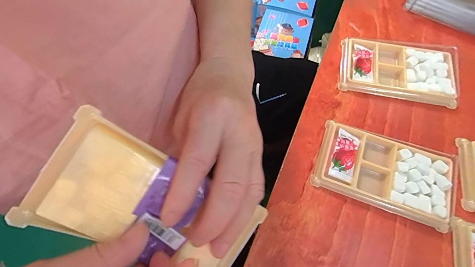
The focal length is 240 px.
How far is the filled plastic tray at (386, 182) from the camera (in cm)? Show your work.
Edge pixels: (317, 156), (453, 197)
Real span ≈ 15.3 cm
Apparent span = √((453 − 317)² + (197 − 156)²) = 142 px
Depth = focal length × real span / apparent span = 240 × 15.3 / 142 = 25.9 cm
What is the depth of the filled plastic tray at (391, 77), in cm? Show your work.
Edge pixels: (339, 68), (458, 79)
Real span ≈ 15.0 cm
Apparent span = √((458 − 339)² + (79 − 68)²) = 120 px
Depth = focal length × real span / apparent span = 240 × 15.0 / 120 = 30.0 cm
